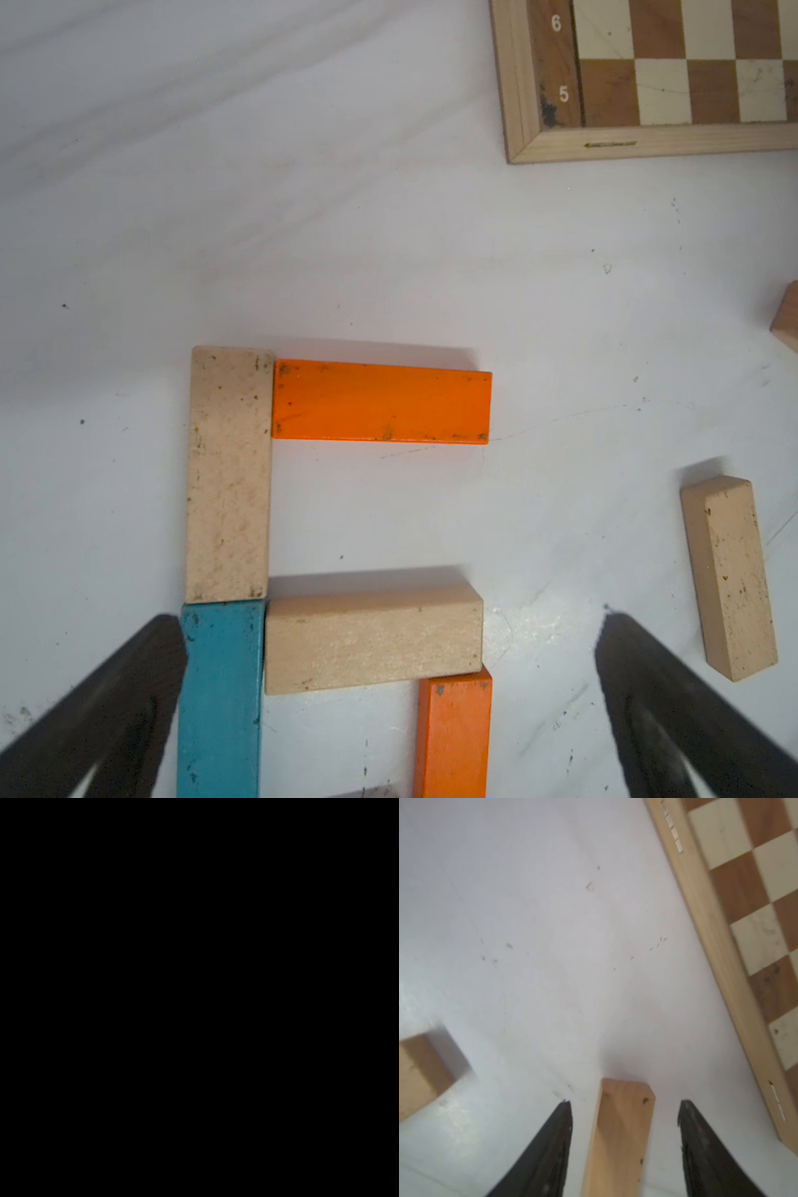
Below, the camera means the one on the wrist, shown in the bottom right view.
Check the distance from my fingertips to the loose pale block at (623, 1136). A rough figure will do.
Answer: 2 centimeters
